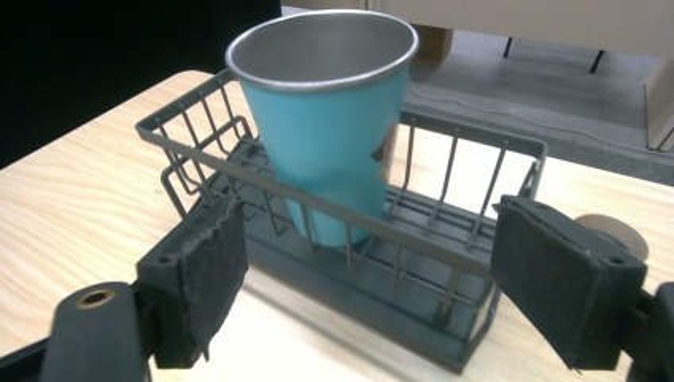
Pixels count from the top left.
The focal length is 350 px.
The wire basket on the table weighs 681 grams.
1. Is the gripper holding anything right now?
No, its jaws are open and don't appear to be holding anything.
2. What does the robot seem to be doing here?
It seems to be moving a cup into or out of a wire basket.
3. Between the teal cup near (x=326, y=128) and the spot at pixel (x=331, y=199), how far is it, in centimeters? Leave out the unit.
4.7
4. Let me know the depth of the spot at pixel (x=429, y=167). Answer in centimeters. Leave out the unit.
33.1
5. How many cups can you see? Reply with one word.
One
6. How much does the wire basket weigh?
The wire basket weighs 681 grams.
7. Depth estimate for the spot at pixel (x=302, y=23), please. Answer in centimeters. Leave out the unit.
19.2
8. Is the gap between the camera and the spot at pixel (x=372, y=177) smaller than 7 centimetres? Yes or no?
no
